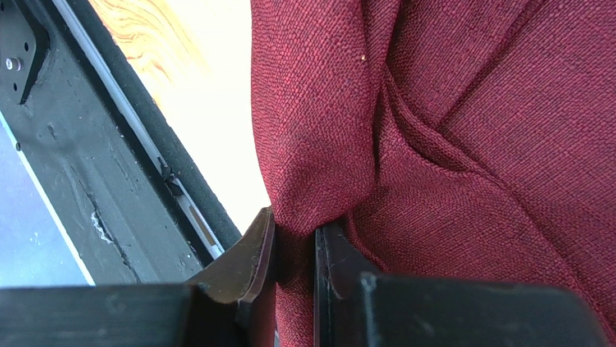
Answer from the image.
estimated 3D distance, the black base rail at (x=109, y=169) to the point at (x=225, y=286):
8.1 in.
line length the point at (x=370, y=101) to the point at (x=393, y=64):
0.8 in.
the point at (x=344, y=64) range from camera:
4.1 in.
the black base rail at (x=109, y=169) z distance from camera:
9.4 in.
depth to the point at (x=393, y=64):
4.8 in.
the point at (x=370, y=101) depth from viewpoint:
4.4 in.
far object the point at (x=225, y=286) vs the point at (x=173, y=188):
The point at (x=173, y=188).
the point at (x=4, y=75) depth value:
10.9 in.
